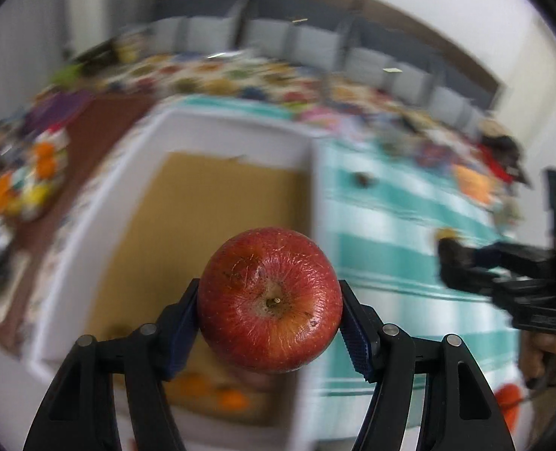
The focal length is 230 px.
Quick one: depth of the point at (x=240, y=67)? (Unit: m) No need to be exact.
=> 0.94 m
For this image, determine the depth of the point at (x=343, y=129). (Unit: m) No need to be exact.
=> 0.53 m
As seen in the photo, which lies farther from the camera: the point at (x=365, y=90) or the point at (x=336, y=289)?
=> The point at (x=365, y=90)
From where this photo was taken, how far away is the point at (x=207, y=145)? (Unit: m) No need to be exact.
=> 0.43 m
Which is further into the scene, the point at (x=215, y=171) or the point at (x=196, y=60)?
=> The point at (x=196, y=60)
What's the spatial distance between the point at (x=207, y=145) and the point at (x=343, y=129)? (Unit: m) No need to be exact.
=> 0.33 m
